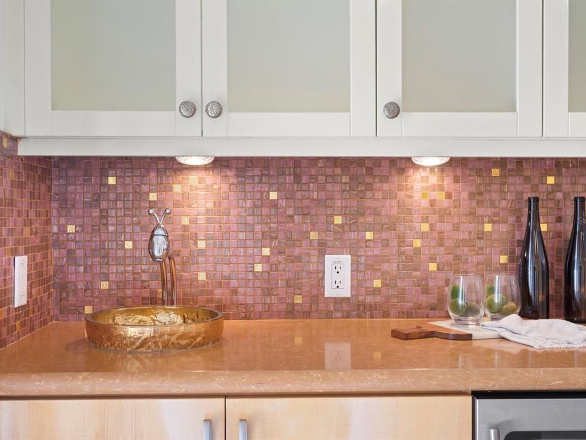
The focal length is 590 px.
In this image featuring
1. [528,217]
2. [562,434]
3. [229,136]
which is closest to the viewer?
[562,434]

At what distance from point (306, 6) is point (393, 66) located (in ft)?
0.87

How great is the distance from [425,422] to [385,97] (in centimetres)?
75

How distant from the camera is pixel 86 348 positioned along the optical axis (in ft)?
4.51

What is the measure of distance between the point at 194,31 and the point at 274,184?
1.69ft

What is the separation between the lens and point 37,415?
114cm

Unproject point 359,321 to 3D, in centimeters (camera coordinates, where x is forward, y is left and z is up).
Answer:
(172, -19, -30)

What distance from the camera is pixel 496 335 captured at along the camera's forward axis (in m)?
1.48

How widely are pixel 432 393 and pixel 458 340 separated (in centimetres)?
30

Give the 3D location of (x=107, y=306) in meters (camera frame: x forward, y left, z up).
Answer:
(1.74, 0.55, -0.26)

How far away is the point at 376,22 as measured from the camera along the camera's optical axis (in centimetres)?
144

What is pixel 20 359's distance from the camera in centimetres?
128

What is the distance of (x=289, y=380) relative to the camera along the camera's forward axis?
1163mm

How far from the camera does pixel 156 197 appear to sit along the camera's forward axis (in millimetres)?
1737

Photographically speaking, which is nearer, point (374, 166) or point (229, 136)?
point (229, 136)

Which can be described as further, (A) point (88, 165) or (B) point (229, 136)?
(A) point (88, 165)

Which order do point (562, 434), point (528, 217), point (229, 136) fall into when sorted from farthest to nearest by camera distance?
point (528, 217) → point (229, 136) → point (562, 434)

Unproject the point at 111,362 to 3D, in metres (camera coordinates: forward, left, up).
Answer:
(1.23, 0.38, -0.30)

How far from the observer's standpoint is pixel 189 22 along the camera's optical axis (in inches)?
56.1

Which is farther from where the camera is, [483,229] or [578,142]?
[483,229]

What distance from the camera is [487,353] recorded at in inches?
52.3

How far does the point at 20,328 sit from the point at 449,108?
1.22 metres

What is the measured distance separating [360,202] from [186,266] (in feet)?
1.81
